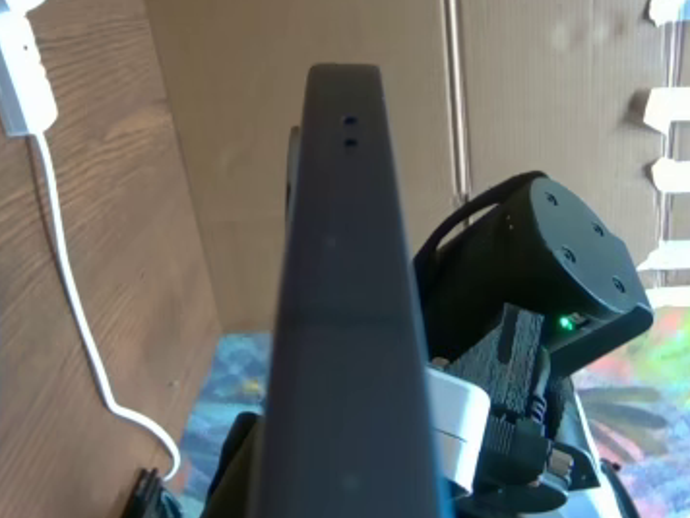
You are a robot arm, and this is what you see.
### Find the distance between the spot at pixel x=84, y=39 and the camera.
0.689 m

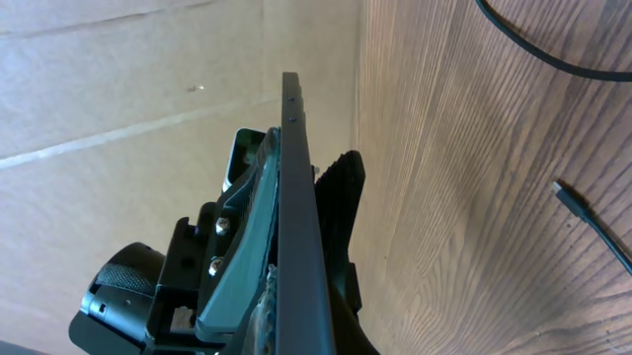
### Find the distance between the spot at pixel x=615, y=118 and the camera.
0.189 m

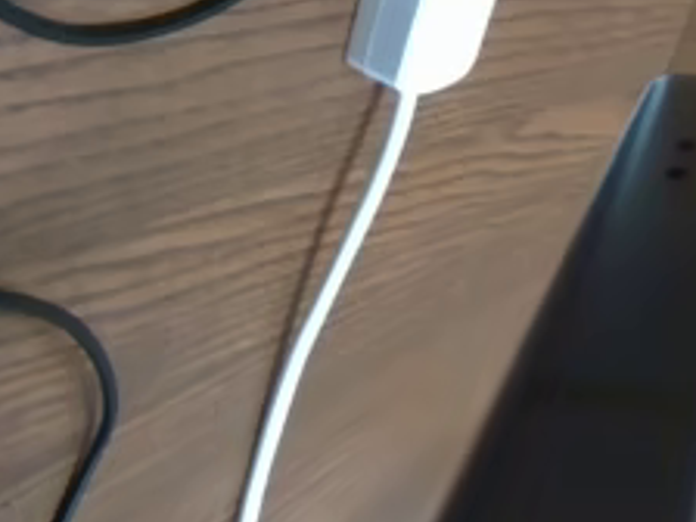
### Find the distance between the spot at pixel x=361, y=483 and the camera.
0.602 m

